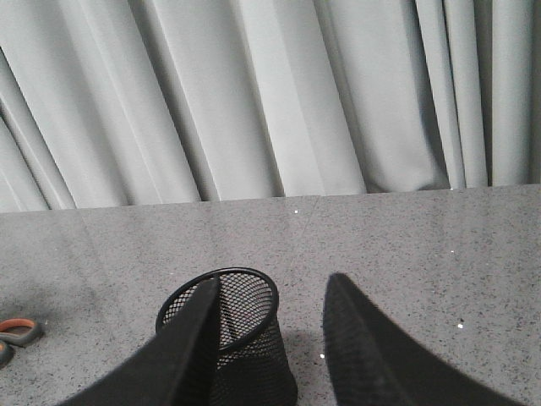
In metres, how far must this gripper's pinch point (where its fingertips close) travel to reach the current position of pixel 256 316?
0.236

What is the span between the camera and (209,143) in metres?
0.661

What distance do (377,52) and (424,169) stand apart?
188mm

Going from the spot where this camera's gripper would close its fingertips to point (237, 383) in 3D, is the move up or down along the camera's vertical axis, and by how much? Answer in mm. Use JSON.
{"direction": "down", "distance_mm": 95}

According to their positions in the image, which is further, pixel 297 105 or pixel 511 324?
pixel 297 105

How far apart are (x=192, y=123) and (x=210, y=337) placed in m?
0.605

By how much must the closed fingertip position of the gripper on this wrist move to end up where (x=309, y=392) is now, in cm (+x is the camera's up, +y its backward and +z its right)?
(-12.6, -21.4, 2.8)

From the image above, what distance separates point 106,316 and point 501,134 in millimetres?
543

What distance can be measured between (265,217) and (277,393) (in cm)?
32.6

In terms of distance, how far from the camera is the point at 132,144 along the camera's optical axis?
724 mm

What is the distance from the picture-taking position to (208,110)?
0.632 metres

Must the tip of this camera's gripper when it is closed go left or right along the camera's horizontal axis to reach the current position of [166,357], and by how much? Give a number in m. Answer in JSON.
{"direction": "left", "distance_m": 0.020}

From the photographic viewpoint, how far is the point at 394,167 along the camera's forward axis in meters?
0.642

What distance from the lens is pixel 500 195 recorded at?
534mm

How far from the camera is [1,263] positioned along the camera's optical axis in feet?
2.193

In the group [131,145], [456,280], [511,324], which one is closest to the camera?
[511,324]

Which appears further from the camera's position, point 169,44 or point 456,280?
point 169,44

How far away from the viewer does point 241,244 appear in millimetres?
560

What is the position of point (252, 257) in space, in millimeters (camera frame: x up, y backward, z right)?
(-81, -526, -27)

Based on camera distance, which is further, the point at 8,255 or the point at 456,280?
the point at 8,255

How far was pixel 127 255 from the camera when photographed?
601 mm

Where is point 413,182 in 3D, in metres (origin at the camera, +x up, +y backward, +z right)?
(0.018, -0.643, 0.217)

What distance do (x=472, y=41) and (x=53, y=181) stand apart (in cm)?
73.2

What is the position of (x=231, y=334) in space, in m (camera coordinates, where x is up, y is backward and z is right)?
(-0.120, -0.354, -0.036)

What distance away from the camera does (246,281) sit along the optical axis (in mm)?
333

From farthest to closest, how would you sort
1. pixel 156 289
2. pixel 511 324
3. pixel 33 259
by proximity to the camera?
pixel 33 259
pixel 156 289
pixel 511 324

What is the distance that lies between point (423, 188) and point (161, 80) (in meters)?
0.448
